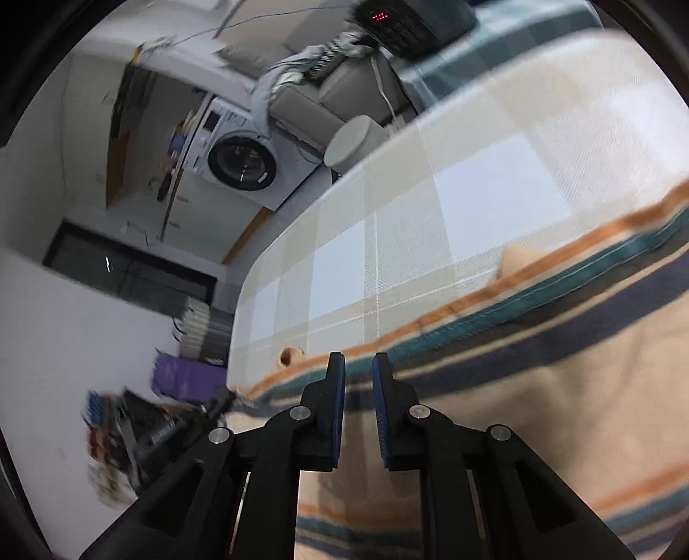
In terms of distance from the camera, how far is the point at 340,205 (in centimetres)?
27.0

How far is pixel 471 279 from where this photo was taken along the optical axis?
0.14 m

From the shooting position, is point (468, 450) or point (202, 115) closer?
point (468, 450)

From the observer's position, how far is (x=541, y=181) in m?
0.11

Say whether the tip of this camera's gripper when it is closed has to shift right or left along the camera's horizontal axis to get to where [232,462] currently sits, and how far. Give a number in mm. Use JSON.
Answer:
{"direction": "left", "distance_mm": 37}

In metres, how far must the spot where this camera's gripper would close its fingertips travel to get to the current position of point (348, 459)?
0.07

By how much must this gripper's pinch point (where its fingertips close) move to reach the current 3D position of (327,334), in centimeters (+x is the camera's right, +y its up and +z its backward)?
(-2.4, 0.4, -8.7)

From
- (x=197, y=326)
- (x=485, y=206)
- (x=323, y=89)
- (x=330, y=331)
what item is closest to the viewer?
(x=485, y=206)

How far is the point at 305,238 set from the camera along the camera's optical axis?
1.015ft

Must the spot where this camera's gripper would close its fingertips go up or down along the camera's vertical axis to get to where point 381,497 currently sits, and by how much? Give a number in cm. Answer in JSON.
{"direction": "down", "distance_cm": 7.5}

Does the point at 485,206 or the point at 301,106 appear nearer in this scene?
the point at 485,206

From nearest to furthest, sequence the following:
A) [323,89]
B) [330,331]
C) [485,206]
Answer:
[485,206] < [330,331] < [323,89]

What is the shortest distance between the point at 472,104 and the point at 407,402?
0.23 metres

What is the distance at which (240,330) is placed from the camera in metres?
0.39

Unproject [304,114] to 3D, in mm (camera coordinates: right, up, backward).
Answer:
(-263, 939, -1113)

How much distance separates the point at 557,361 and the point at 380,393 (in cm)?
7.5

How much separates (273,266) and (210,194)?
6.691 feet

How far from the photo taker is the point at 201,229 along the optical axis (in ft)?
7.47

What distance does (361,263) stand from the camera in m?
0.21

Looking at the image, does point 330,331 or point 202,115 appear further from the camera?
point 202,115

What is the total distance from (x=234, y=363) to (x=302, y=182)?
67.70 inches

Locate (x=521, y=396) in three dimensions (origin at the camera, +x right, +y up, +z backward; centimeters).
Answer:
(7.0, -4.2, -8.9)

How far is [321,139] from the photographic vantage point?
50.17 inches

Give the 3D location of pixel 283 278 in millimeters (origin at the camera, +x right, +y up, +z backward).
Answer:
(-89, 21, -319)

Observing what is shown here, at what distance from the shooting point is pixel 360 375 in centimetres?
15.8

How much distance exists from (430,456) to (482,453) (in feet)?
0.07

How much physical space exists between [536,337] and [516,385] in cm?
2.3
